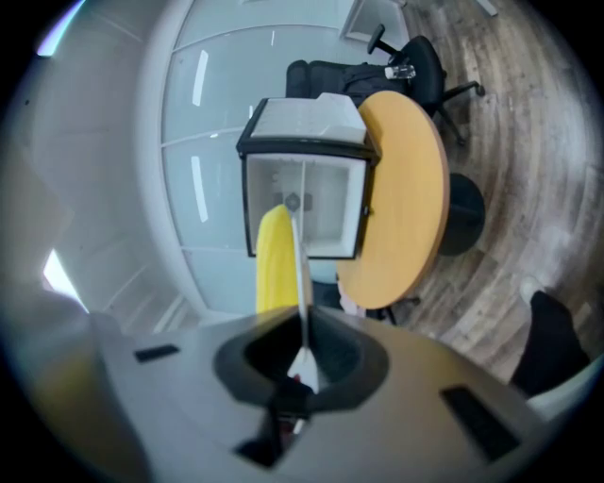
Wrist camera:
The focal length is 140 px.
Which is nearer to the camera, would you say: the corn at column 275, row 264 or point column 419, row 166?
The corn at column 275, row 264.
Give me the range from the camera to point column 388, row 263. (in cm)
38.0 cm.
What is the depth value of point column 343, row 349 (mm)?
64 mm.
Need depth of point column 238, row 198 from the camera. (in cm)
111.1 cm.
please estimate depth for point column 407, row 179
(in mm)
296 mm.
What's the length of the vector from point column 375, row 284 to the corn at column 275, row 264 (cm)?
43.6 cm.
